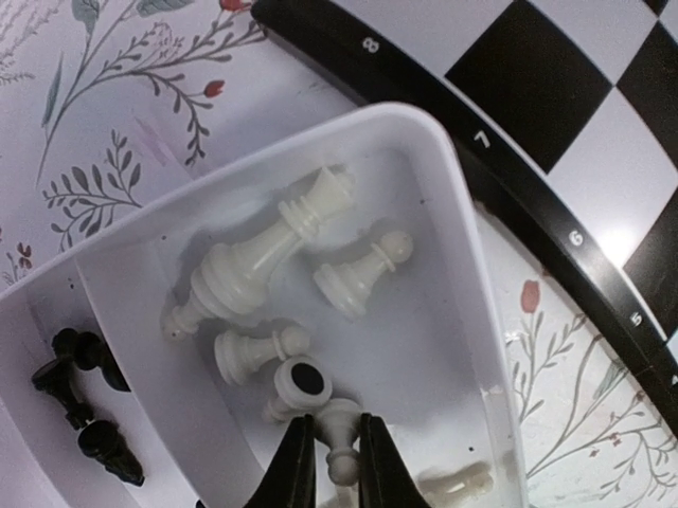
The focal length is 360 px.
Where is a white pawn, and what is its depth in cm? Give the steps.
Pixel: (346, 283)
Edges: (331, 302), (401, 231)
Size in pixels = sqrt((401 - 331)^2 + (302 - 231)^2) = 100 px
True size: about 2.4 cm
Depth = focal length * true size / size in pixels = 360 * 2.4 / 100 = 8.6 cm
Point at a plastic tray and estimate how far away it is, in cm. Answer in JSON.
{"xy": [422, 362], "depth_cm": 9.7}
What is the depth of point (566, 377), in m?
0.092
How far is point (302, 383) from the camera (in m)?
0.094
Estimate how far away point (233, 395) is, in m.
0.105
